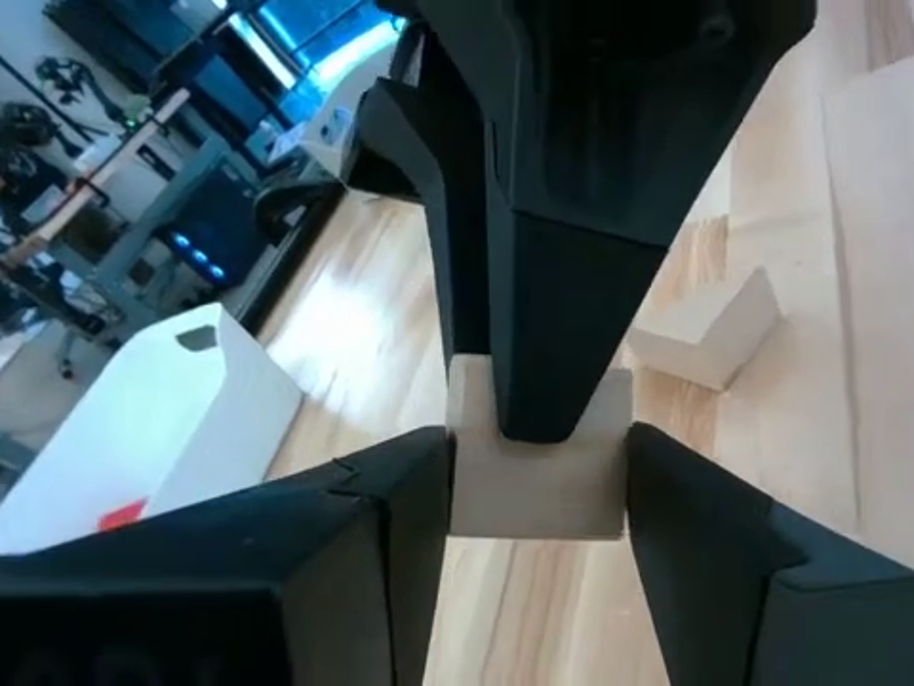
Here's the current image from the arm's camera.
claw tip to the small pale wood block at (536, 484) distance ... 0.3 inches
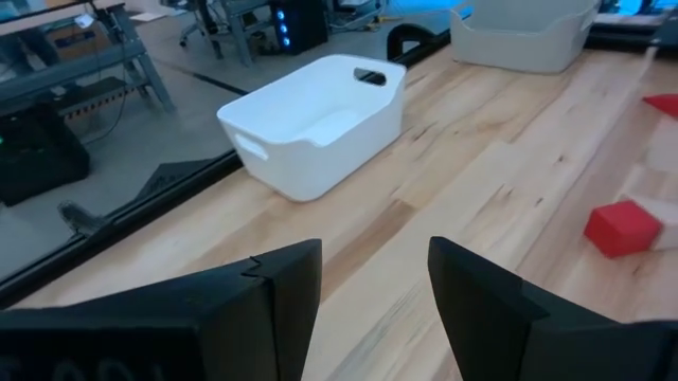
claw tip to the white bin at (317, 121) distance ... 16.2 inches
